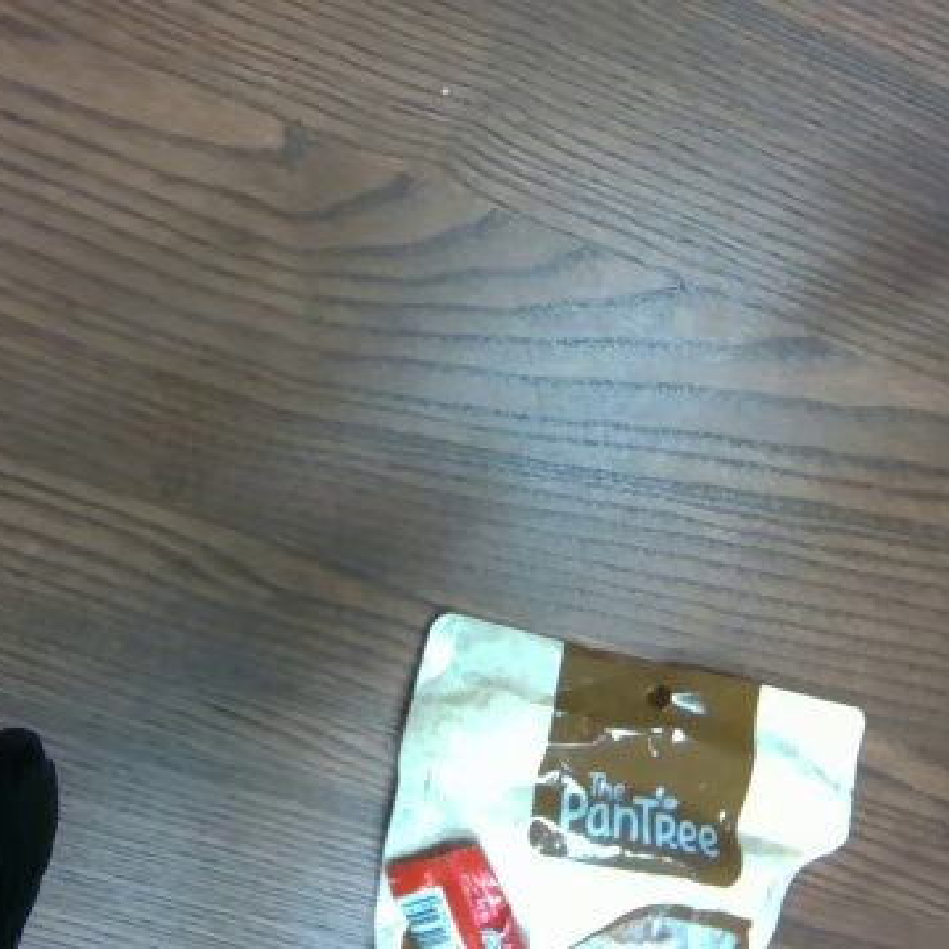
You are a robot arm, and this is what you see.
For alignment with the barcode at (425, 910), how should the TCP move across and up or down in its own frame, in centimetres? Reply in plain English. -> Shift 2.0 cm left and 16.5 cm down.
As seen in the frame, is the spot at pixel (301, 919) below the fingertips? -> Yes.
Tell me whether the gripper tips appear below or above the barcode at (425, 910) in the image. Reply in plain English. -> The gripper tips appear above the barcode at (425, 910) in the image.
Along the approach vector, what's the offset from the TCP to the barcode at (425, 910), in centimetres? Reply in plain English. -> 10.7 cm along the approach axis.
